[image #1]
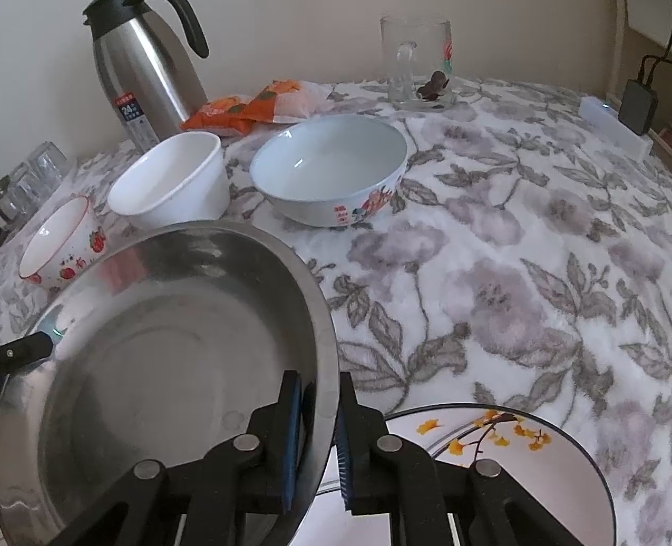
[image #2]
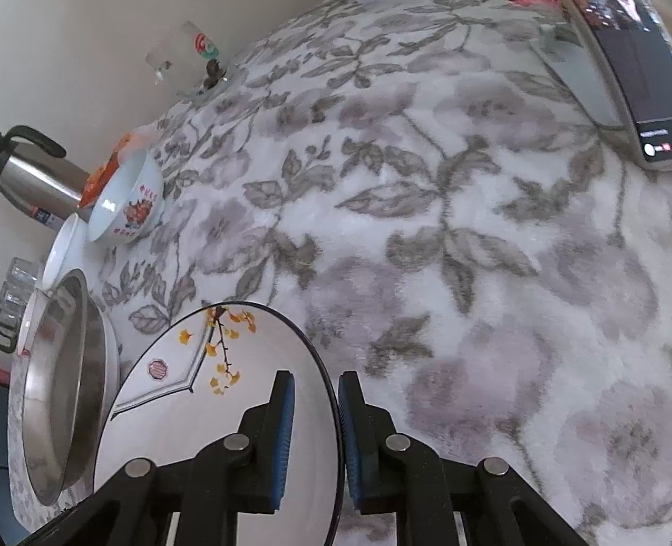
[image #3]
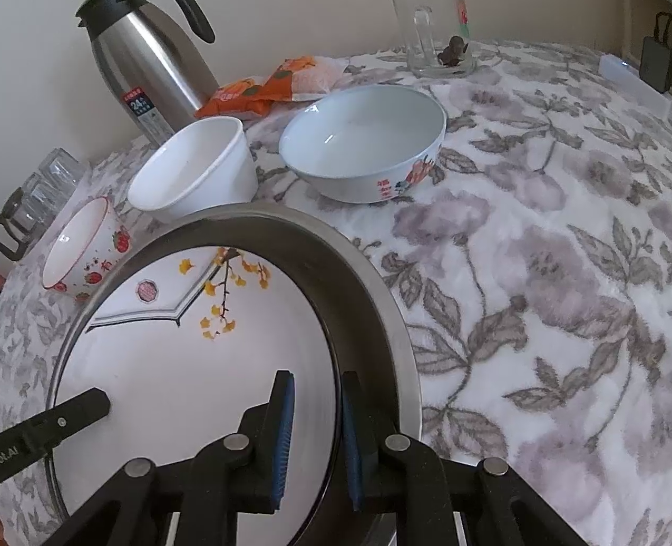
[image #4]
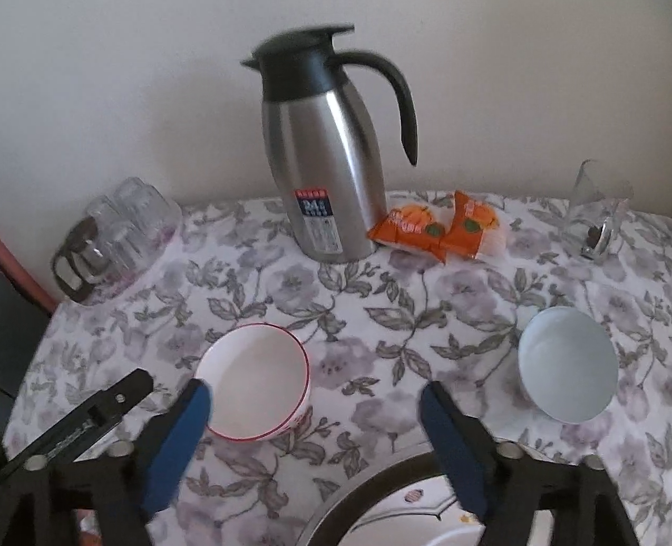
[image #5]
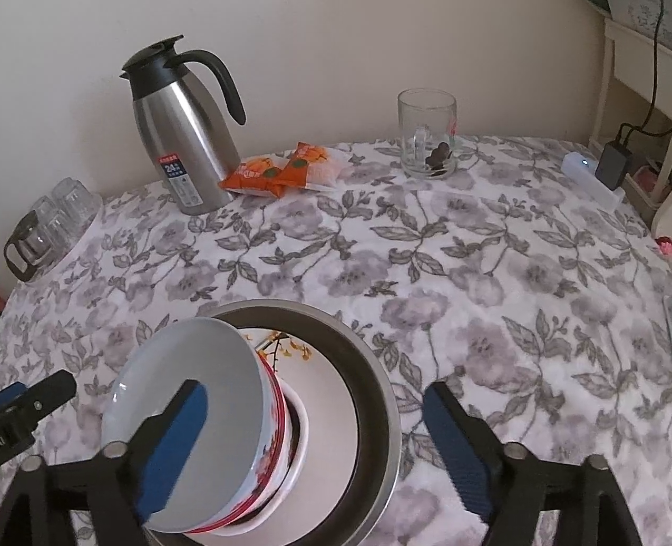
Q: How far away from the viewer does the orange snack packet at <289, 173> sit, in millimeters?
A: 438mm.
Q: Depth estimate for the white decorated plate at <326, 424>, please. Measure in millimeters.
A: 205mm.
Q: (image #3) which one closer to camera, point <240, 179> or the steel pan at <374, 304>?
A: The steel pan at <374, 304>.
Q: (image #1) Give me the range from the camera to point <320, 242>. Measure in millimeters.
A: 240mm.
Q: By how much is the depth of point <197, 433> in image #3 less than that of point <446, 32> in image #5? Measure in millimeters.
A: 254mm.
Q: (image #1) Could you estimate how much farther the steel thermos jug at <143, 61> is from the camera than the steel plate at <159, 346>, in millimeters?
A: 113mm.
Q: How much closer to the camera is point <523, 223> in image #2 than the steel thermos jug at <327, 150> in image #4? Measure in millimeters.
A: 172mm.
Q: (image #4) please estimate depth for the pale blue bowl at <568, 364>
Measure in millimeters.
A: 248mm.
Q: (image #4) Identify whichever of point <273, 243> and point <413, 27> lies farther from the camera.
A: Point <273, 243>.
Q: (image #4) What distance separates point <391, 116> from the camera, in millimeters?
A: 423mm.
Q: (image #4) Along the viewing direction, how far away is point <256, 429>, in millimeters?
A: 286mm.
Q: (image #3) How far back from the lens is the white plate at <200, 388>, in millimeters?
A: 159mm.
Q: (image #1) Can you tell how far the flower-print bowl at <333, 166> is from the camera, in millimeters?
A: 253mm.
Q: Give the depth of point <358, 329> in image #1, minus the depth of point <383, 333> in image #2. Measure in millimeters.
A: 44mm.
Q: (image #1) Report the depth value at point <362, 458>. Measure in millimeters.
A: 74mm.
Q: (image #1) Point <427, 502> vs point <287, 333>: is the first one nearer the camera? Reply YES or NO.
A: YES.
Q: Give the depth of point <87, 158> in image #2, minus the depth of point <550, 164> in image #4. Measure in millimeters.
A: 84mm.
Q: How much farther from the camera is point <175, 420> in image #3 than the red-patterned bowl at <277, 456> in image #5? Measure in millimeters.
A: 29mm.
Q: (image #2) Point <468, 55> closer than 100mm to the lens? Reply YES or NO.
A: NO.
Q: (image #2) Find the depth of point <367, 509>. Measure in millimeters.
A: 64mm.
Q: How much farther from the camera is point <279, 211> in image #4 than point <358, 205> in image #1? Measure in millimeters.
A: 311mm.
